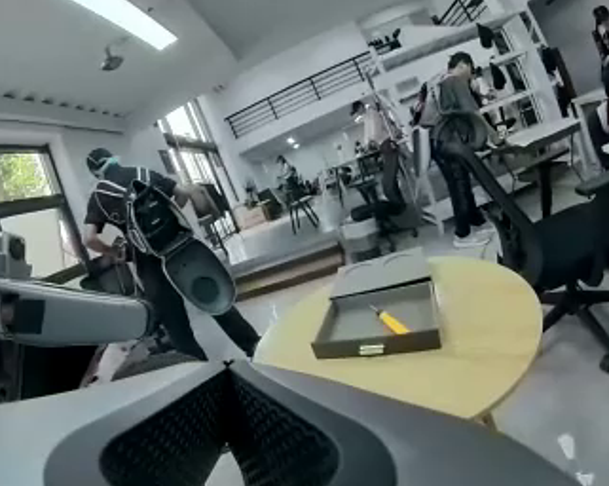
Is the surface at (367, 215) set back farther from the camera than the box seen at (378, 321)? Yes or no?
Yes
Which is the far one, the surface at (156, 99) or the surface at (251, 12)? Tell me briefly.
The surface at (156, 99) lies farther out.
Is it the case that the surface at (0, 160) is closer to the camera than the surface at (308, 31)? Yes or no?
Yes
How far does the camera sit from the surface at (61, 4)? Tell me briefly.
The depth is 1.1 m.
